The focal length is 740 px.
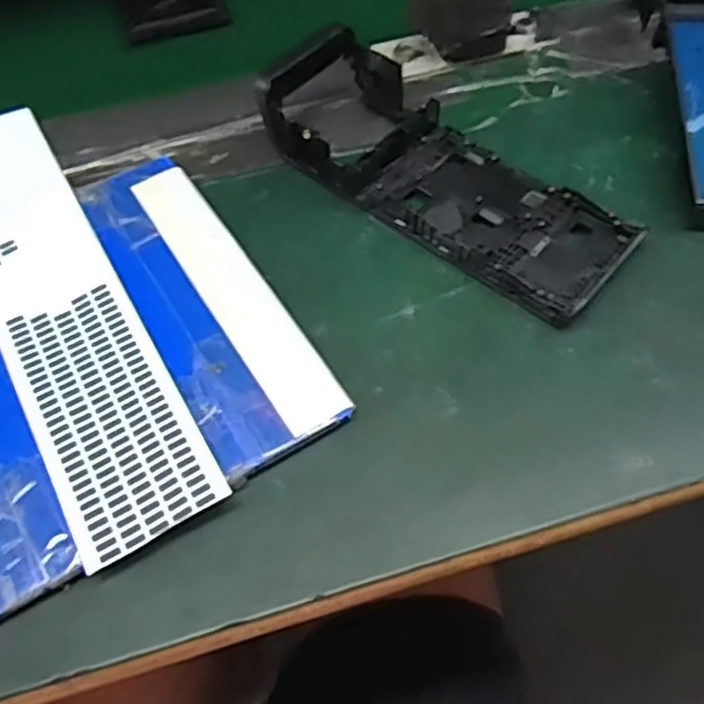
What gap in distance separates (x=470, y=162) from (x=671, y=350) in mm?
154

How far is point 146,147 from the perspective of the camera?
1.460ft

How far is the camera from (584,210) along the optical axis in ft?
1.313

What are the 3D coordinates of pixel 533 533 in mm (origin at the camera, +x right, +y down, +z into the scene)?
(77, 77, 317)

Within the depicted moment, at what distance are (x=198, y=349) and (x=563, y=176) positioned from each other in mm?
230

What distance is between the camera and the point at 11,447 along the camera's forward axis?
334mm

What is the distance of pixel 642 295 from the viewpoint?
1.235ft

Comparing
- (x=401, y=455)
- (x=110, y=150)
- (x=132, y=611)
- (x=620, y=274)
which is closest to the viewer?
(x=132, y=611)

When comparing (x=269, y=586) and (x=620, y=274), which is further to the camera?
(x=620, y=274)

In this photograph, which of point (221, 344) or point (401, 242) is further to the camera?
point (401, 242)

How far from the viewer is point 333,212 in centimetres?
42.1

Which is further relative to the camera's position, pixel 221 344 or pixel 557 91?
pixel 557 91

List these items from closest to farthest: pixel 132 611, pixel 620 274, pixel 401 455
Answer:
pixel 132 611 → pixel 401 455 → pixel 620 274

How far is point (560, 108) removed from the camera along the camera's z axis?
461mm

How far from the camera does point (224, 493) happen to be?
315 millimetres

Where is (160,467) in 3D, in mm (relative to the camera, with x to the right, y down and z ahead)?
(-84, 51, 324)

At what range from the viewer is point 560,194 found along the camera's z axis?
1.334 ft

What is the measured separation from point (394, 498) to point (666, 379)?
0.142 m

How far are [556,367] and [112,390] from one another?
212 millimetres

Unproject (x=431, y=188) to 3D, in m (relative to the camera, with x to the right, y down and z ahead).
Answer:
(0.045, -0.092, 0.416)

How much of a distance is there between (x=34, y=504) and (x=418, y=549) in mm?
167

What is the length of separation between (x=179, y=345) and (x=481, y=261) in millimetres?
159

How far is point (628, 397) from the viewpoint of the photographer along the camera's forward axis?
34.7 cm
